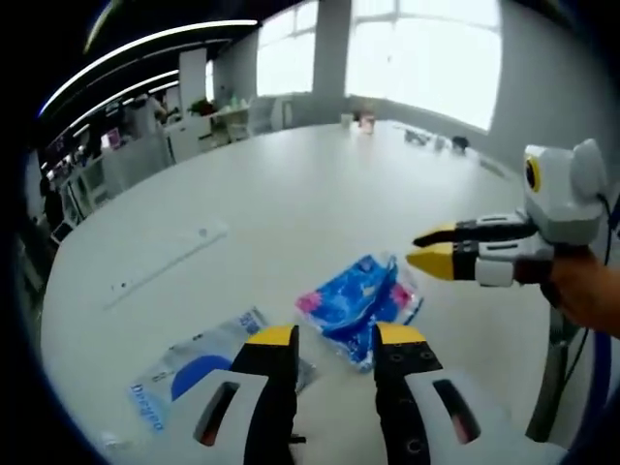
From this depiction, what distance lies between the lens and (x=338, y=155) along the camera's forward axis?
0.651 m

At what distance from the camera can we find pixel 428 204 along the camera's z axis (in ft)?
1.462

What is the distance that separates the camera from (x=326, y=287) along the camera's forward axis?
255mm

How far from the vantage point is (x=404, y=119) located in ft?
6.012

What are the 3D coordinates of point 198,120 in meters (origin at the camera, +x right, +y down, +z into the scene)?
(-1.810, -1.622, 2.047)

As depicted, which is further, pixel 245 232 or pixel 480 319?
pixel 245 232

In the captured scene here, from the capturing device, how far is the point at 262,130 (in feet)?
7.598

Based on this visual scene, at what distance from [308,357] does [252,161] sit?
599 millimetres

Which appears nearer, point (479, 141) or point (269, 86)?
point (479, 141)

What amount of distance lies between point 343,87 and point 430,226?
253.3 cm

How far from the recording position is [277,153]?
0.650 m

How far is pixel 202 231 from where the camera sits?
33.6cm

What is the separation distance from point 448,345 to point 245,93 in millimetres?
5041

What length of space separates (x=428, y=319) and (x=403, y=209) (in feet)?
0.828

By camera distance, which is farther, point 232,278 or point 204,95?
point 204,95

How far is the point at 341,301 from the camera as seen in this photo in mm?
235

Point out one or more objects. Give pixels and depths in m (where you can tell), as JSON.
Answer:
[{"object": "blue packet", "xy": [359, 301], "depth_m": 0.231}, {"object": "clear bag", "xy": [199, 372]}, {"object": "long pale ruler-like strip", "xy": [167, 260], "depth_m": 0.275}, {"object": "white table", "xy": [290, 202], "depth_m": 0.413}]

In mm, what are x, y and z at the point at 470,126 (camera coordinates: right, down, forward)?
(1315, -1051, 1379)
